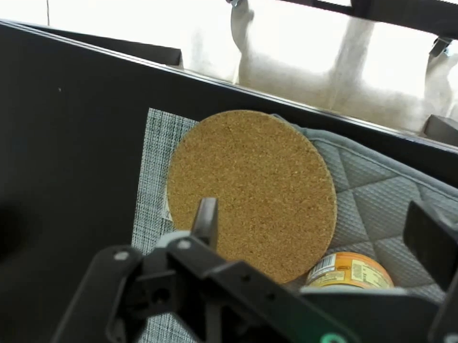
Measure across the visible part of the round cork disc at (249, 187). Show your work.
Actual size ≈ 17.6 cm
Edge pixels: (174, 152), (334, 227)
Size in pixels = √((334 − 174)² + (227 − 152)²) = 177 px
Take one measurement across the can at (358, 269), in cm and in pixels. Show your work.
Actual size ≈ 6.5 cm
Edge pixels: (312, 268), (386, 271)
Size in pixels = √((386 − 312)² + (271 − 268)²) = 74 px
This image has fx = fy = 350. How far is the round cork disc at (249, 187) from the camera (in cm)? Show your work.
Distance from the camera = focal length × actual size / size in pixels = 350 × 17.6 / 177 = 34.8 cm
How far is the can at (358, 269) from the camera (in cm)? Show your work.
Distance from the camera = focal length × actual size / size in pixels = 350 × 6.5 / 74 = 30.7 cm
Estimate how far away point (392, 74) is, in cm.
96.3
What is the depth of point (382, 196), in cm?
30.5
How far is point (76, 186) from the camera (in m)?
0.45
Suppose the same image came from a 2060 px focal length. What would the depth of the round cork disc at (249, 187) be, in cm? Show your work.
Distance from the camera = focal length × actual size / size in pixels = 2060 × 17.6 / 177 = 204.8 cm
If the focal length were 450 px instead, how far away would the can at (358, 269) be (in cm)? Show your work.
Distance from the camera = focal length × actual size / size in pixels = 450 × 6.5 / 74 = 39.5 cm
